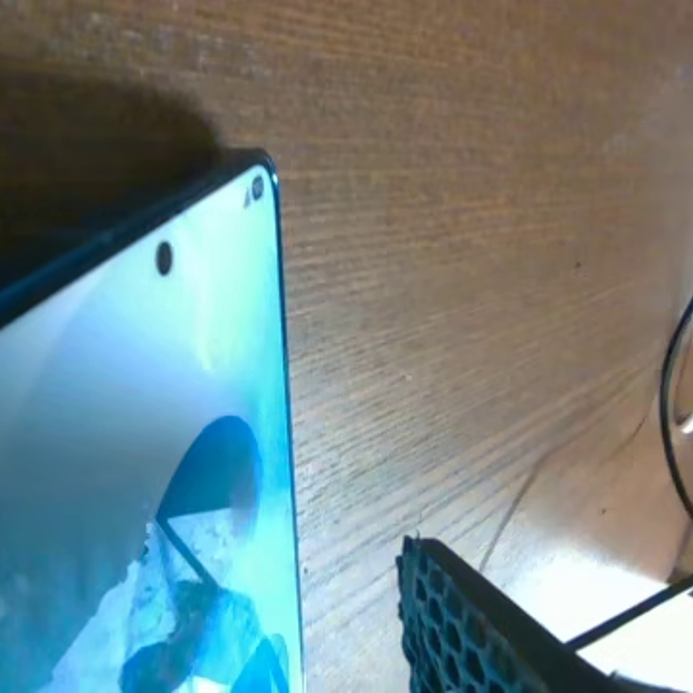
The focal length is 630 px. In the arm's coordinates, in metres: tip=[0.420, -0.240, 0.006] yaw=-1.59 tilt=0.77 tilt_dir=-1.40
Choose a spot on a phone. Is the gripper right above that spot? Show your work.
Phone: pixel (22, 468)
Going straight down, the gripper lands at: (227, 546)
Error right in the image ≈ -0.033 m
Error up in the image ≈ 0.029 m
Image right, in the arm's axes = (cos(yaw), sin(yaw)) = (cos(-1.59), sin(-1.59)) = (-0.019, -1.000)
Image up, in the arm's axes = (-sin(yaw), cos(yaw)) = (1.000, -0.019)
Move = error right * image right + error up * image up = -0.033 * (-0.019, -1.000) + 0.029 * (1.000, -0.019) = (0.030, 0.032) m
Target = tip + move = (0.420, -0.240) + (0.030, 0.032) = (0.450, -0.208) m
Length of the move = sqrt(0.030^2 + 0.032^2) = 0.044 m
Lined up (within 0.02 m)? 0.044 >= 0.02, so no
